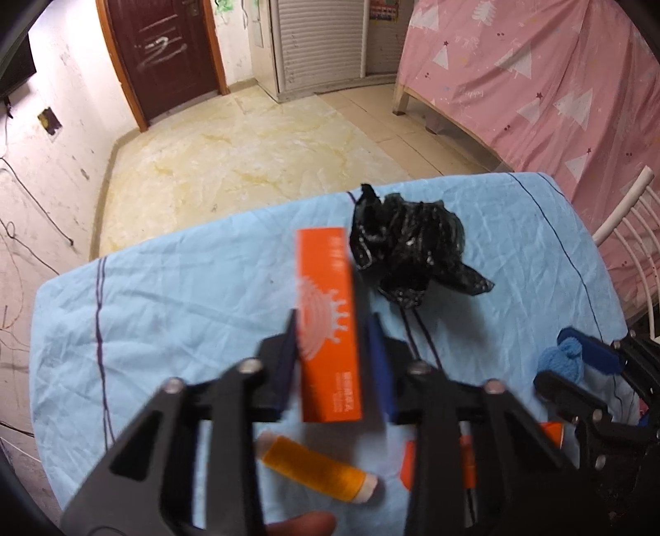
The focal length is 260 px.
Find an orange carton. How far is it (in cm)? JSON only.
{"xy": [326, 315], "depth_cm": 10.6}
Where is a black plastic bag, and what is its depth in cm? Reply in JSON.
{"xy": [404, 243], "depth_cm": 10.5}
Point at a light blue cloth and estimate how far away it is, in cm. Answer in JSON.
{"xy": [191, 300], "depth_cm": 13.0}
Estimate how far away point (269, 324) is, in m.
0.126
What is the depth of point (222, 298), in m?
0.132
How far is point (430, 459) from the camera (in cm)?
4.2
